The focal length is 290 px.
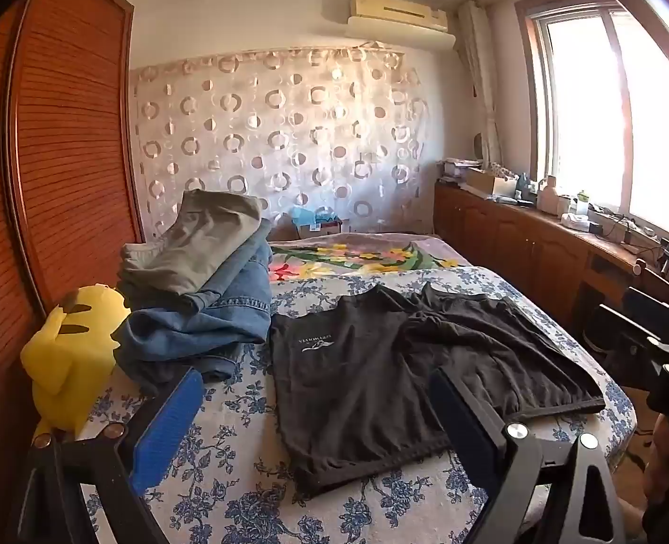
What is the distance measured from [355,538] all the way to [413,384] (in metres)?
0.181

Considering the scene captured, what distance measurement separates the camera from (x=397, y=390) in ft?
0.950

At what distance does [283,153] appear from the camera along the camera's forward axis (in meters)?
2.024

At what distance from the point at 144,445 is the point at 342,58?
2424 mm

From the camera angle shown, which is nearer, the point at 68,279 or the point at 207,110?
the point at 68,279

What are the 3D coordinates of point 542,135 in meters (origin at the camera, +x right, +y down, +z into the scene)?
(1.482, -0.992, 1.515)

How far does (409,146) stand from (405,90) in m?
0.486

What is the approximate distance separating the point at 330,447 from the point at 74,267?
93.5 cm

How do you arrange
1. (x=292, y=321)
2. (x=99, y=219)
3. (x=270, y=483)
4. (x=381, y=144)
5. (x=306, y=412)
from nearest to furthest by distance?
(x=270, y=483), (x=306, y=412), (x=292, y=321), (x=99, y=219), (x=381, y=144)

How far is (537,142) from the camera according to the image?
5.053 ft

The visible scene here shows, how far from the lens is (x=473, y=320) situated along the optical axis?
38.8 centimetres

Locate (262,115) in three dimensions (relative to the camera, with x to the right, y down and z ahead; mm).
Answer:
(-501, -1150, 1876)

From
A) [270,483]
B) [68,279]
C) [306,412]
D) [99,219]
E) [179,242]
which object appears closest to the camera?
[270,483]

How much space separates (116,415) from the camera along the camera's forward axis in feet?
0.747

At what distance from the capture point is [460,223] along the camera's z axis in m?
2.042

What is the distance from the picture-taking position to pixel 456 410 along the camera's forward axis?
8.1 centimetres

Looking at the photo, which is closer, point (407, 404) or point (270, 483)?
point (270, 483)

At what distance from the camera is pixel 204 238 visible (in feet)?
1.137

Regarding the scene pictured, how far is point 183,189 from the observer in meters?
1.954

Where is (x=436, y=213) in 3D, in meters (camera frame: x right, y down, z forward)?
(0.867, -0.501, 2.350)

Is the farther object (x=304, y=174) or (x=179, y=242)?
(x=304, y=174)

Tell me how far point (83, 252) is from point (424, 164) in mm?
2322

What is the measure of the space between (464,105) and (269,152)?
1.718 m
